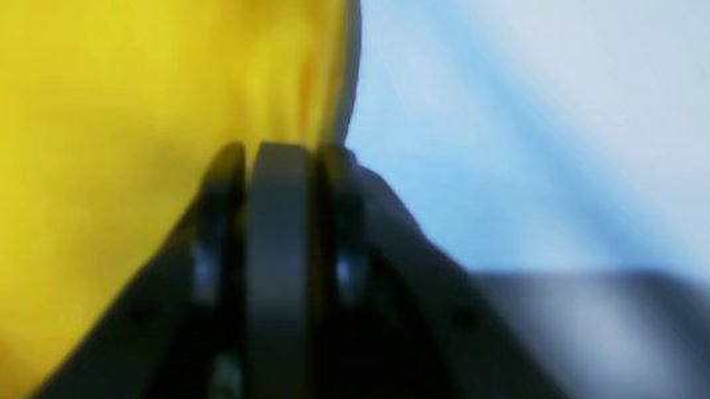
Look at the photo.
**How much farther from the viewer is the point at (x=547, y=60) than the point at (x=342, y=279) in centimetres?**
2.4

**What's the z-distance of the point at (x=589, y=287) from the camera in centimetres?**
11.4

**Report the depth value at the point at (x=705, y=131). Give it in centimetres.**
11.2

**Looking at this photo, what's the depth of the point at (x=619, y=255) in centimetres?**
11.3

